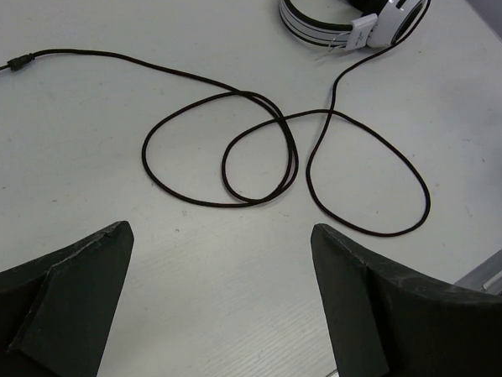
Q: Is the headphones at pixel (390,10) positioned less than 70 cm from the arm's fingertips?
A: Yes
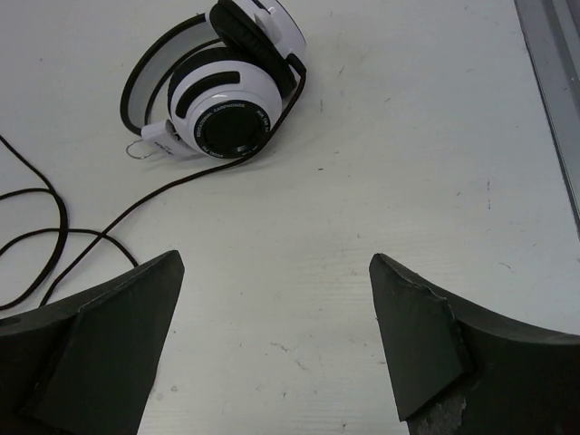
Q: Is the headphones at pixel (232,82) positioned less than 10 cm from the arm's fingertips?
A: No
